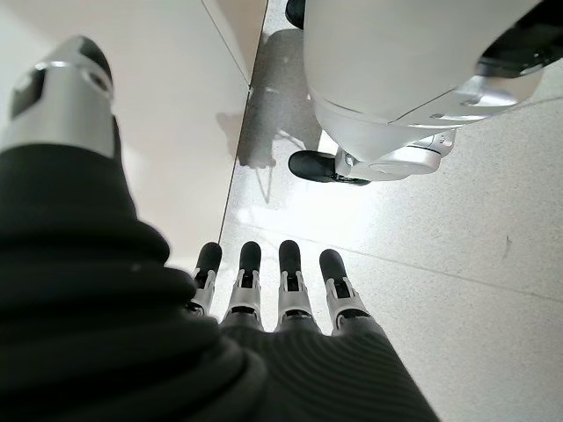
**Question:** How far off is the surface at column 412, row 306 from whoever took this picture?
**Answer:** 64.4 centimetres

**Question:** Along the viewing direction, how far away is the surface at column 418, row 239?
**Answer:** 63.1 centimetres

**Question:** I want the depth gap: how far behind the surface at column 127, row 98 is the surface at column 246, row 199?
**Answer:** 41.9 centimetres

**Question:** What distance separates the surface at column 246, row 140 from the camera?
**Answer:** 63.0 centimetres

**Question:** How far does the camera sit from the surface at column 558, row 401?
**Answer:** 63.1 centimetres

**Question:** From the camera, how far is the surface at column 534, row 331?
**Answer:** 62.6 centimetres

